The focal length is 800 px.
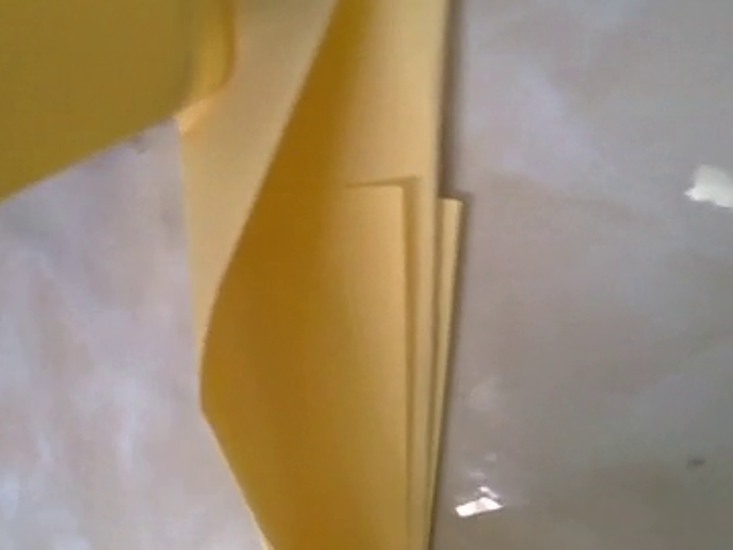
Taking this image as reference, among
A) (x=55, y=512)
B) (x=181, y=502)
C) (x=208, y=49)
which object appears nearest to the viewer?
(x=208, y=49)

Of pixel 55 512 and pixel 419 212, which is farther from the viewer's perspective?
pixel 55 512

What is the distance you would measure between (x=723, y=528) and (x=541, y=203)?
33 millimetres

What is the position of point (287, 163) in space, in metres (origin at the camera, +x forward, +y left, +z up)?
(0.098, 0.010, 0.013)

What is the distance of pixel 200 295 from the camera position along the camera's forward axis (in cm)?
11.1

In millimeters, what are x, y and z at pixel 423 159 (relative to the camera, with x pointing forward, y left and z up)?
(87, -6, 12)

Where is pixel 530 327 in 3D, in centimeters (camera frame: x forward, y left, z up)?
(8.0, -1.6, -0.5)

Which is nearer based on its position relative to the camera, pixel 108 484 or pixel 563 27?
pixel 563 27

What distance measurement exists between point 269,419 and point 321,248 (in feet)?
0.079

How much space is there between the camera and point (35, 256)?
15.5 centimetres

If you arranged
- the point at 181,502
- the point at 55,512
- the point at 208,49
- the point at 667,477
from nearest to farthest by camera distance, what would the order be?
the point at 667,477 < the point at 208,49 < the point at 181,502 < the point at 55,512

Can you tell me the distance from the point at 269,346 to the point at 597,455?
0.044 metres

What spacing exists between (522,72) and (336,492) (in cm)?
5.2

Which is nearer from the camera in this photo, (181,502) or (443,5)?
(443,5)

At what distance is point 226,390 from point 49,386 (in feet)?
0.201

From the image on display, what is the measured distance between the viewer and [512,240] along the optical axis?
0.268ft

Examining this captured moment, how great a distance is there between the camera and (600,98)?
0.249 ft

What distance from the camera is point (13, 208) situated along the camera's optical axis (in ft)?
0.533

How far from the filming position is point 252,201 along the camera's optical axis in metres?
0.102

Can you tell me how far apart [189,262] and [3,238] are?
0.076m

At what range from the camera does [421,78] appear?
0.087m

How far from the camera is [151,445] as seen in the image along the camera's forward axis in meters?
0.126

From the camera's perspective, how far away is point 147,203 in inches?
5.00
